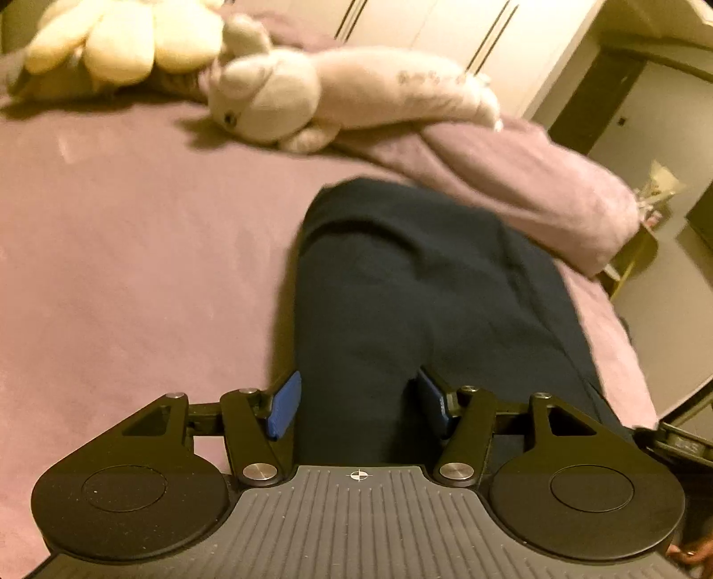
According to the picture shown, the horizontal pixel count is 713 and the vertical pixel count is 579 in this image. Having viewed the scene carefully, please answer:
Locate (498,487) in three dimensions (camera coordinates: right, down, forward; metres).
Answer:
(0.028, 0.038, 0.053)

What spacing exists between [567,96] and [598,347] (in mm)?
3349

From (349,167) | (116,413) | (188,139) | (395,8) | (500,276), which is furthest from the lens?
(395,8)

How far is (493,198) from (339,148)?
0.317 metres

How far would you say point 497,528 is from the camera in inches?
1.71

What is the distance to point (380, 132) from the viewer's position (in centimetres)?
58.4

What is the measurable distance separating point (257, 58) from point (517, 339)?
1.592ft

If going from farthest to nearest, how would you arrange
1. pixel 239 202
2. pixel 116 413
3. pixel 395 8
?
pixel 395 8 > pixel 239 202 > pixel 116 413

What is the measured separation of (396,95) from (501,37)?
5.504 ft

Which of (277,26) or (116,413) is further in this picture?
(277,26)

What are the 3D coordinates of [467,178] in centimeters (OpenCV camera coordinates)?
(21.3, -22.1, 60.0)

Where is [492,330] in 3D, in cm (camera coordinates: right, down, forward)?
(8.5, 2.4, 19.8)

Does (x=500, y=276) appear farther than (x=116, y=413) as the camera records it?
Yes

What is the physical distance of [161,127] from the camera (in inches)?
17.14

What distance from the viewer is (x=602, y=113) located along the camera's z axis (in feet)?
6.918

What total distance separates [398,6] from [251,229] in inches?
76.68

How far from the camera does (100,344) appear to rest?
19.8 cm

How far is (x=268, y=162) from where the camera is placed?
1.555 ft

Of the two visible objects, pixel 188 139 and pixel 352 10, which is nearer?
pixel 188 139

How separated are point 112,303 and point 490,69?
2.169m

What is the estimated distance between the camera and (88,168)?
1.011ft

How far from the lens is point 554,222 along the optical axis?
60.0cm

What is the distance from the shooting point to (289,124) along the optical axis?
49.1cm
